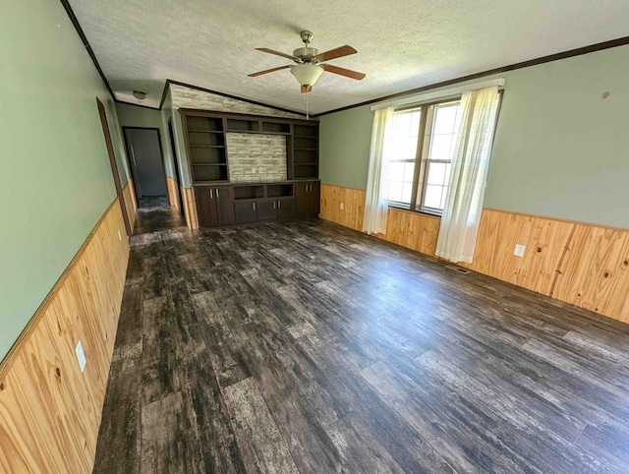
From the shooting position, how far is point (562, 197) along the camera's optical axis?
2529 mm

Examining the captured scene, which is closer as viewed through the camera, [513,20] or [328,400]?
[328,400]

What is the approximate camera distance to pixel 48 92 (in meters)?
1.60

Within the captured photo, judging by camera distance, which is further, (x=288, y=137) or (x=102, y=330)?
(x=288, y=137)

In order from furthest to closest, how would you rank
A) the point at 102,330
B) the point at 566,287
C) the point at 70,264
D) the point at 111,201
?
the point at 111,201 > the point at 566,287 > the point at 102,330 > the point at 70,264

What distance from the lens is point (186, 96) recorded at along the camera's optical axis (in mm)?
4676

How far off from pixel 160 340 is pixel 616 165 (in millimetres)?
4065

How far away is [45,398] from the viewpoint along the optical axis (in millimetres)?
952

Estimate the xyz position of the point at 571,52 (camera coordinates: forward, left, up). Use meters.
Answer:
(2.30, -2.29, 1.64)

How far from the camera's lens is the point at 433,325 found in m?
2.26

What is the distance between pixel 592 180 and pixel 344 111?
12.6 feet

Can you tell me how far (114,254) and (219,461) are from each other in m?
2.38

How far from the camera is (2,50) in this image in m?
1.08

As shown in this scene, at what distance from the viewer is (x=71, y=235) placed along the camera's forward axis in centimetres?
156

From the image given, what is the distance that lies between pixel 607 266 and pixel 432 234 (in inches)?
68.6

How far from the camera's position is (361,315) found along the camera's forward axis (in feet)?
7.87

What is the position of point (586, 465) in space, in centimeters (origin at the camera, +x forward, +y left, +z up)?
(124, -130, -110)

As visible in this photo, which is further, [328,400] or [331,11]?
[331,11]

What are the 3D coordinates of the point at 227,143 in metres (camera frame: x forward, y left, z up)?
(5.20, 1.75, 1.89)

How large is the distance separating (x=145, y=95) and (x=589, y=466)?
26.5 ft

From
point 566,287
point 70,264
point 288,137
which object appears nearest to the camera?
point 70,264

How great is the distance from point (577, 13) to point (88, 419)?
389 centimetres

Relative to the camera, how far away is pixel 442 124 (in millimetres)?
3574
